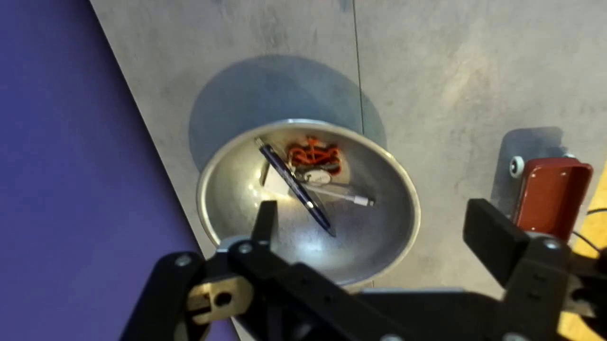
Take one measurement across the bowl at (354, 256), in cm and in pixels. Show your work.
Physical size: about 18.1 cm
Edges: (207, 163), (418, 231)
Size in pixels = sqrt((418 - 207)^2 + (231 - 163)^2) = 222 px
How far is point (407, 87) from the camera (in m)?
0.307
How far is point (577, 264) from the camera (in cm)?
11.1
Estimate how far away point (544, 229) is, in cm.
35.0
